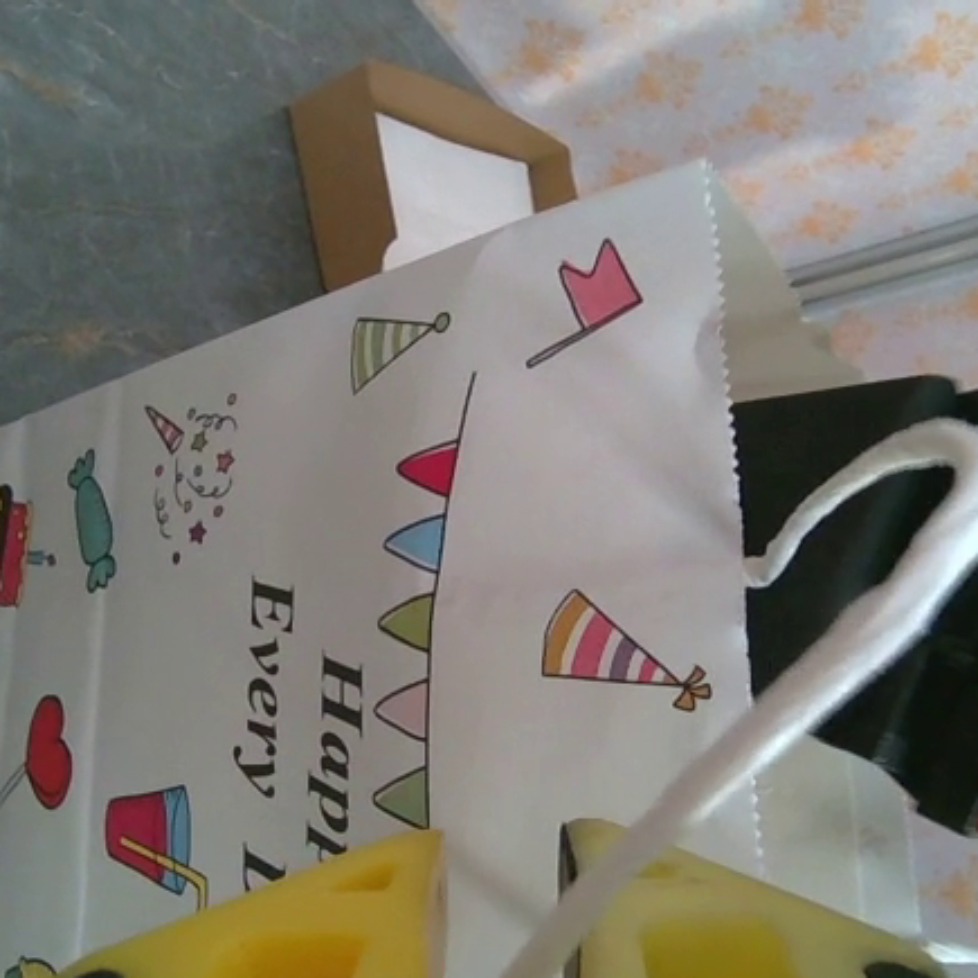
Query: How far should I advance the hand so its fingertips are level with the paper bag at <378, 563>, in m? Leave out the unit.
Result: 0.083
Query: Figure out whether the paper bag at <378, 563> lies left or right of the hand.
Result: left
